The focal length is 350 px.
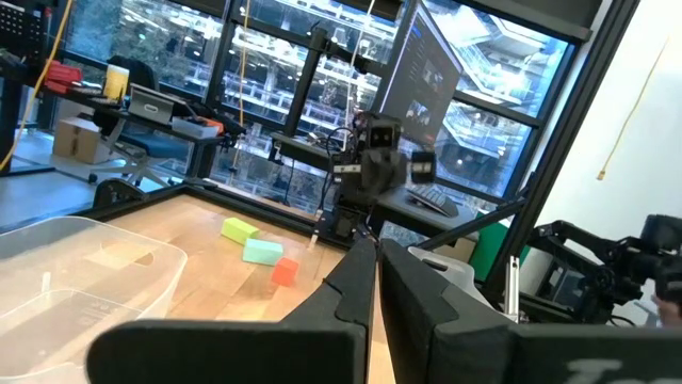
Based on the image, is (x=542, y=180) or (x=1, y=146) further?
(x=1, y=146)

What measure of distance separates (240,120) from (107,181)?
3.059 metres

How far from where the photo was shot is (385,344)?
475mm

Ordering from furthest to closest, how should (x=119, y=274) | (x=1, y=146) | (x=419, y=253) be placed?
(x=1, y=146), (x=419, y=253), (x=119, y=274)

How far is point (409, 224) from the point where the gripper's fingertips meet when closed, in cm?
102.2

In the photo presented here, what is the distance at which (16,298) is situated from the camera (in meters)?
0.336

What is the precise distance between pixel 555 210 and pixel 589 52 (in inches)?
100.52

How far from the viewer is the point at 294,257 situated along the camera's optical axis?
2.115 ft

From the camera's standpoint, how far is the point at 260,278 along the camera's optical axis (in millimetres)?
531

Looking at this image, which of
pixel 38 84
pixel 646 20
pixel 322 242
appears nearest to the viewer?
pixel 322 242

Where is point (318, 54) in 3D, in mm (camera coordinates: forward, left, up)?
(1243, 95, 508)

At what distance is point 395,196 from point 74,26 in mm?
4038

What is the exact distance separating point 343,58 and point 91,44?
11.628 ft

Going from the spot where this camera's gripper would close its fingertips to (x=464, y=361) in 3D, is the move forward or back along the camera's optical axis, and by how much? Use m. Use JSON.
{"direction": "back", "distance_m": 0.064}

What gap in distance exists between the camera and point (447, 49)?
123.4 cm

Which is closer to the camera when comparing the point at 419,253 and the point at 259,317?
the point at 259,317

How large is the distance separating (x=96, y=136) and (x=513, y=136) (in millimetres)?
3928

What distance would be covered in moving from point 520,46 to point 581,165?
4.395ft

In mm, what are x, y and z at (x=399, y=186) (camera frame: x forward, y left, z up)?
(584, -92, 16)

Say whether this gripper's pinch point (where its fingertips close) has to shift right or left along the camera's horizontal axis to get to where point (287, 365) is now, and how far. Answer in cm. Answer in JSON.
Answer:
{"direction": "left", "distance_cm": 1.6}

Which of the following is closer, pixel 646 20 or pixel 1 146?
pixel 1 146

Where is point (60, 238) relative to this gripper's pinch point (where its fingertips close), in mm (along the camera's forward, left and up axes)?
(261, 319, -28)

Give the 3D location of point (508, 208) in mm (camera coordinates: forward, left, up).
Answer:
(735, -352, -28)

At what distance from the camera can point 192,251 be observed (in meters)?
0.540

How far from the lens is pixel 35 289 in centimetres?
35.5

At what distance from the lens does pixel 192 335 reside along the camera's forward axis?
3.5 centimetres

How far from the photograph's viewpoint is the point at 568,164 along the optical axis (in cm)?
278.7
